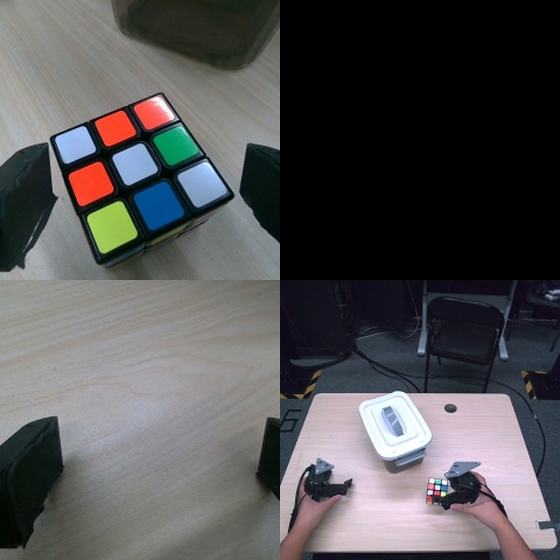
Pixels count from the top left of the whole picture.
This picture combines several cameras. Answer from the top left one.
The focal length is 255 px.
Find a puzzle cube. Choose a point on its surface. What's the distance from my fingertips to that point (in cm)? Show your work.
Where the fingertips would meet: at (143, 154), depth ≈ 11.2 cm
Puzzle cube: at (141, 175), depth ≈ 9.8 cm
Ahead = object depth − fingertip depth = 9.8 − 11.2 = -1.4 cm
Right of the fingertips ≈ -0.2 cm
Down from the fingertips ≈ 0.7 cm
Distance = √(ahead² + right² + down²) = √((-1.4)² + (-0.2)² + 0.7²) = 1.6 cm
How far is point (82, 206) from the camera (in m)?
0.093
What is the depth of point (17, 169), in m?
0.073
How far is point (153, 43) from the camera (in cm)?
21.1
